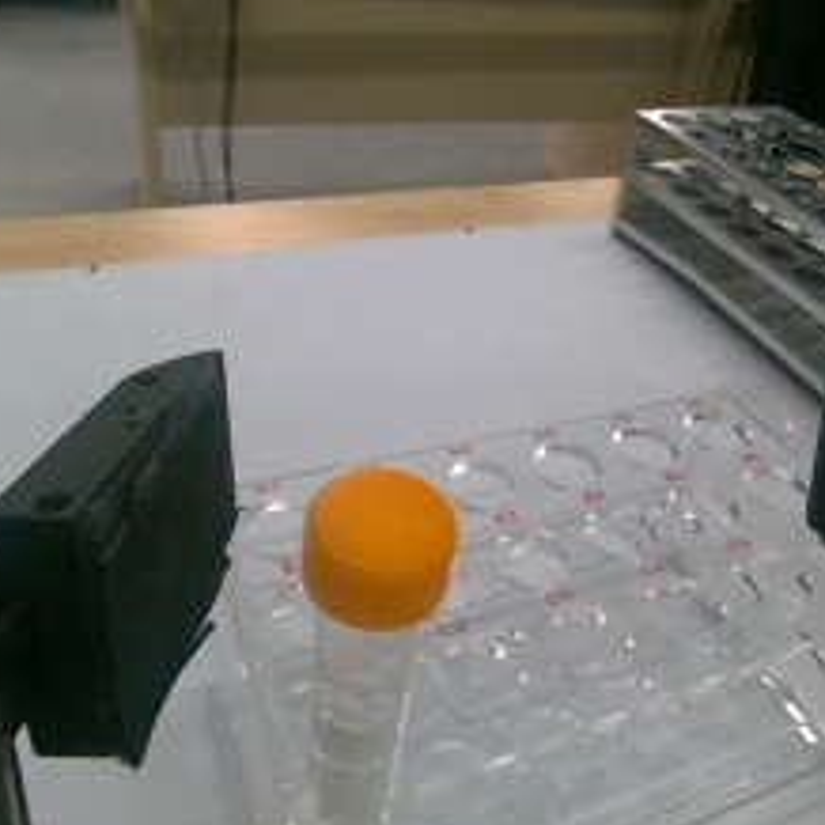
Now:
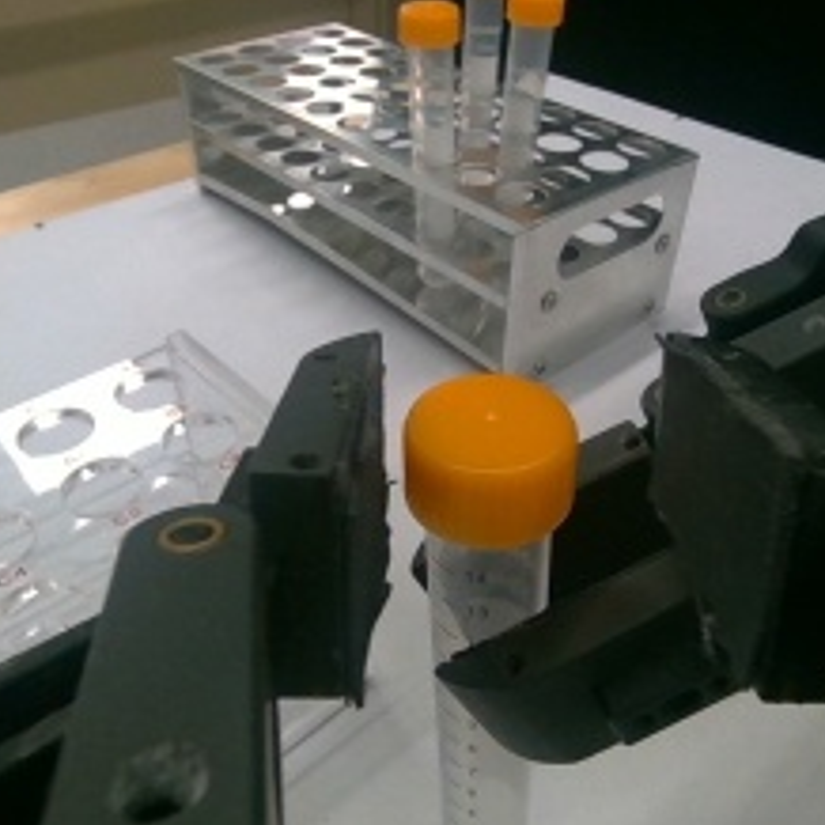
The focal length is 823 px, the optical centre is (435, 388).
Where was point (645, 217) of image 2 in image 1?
out of view
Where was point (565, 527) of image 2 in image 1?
out of view
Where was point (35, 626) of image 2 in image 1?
[679, 621]
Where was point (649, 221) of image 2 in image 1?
out of view
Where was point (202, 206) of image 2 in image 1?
[612, 248]
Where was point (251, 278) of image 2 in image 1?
[666, 329]
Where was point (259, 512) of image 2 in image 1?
on the gripper
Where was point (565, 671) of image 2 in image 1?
out of view
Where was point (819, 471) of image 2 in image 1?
on the gripper
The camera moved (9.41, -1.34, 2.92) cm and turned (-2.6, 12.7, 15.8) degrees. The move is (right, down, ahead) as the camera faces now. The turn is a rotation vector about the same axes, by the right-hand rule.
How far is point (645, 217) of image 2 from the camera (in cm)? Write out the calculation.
Match in image 1: out of view, so can't triangulate
Depth by eye: about 32.8 cm
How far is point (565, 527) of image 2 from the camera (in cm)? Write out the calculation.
Match in image 1: out of view, so can't triangulate
Depth by eye: about 12.7 cm
